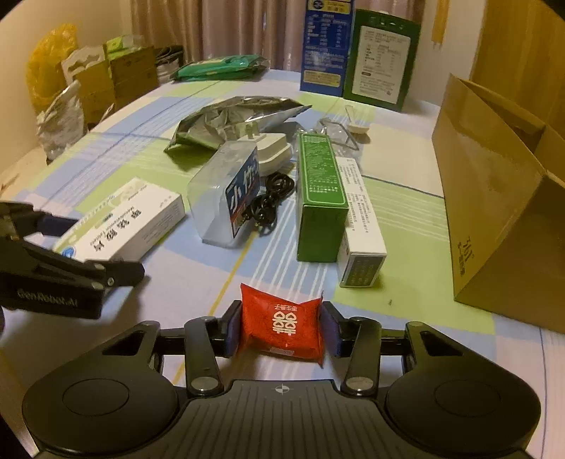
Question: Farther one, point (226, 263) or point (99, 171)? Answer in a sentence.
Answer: Point (99, 171) is deeper.

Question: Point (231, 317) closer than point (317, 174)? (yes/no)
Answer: yes

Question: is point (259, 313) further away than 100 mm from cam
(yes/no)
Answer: yes

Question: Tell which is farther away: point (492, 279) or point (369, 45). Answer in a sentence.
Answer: Point (369, 45) is further.

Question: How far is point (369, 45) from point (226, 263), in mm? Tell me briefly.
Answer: Roughly 463 mm in a straight line.

